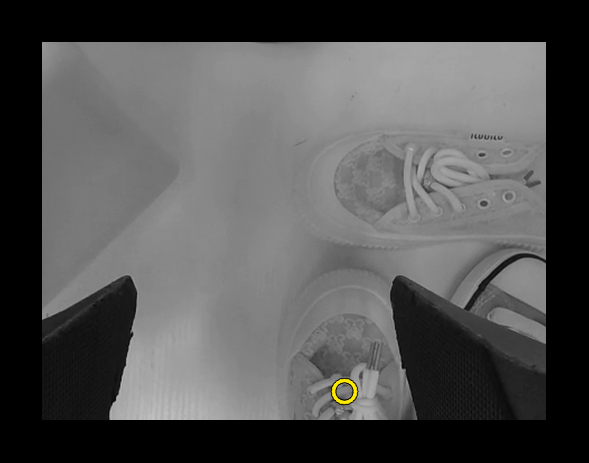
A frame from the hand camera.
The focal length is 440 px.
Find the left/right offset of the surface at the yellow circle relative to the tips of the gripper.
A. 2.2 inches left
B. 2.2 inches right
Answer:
B. 2.2 inches right
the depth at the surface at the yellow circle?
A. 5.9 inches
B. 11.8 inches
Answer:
B. 11.8 inches
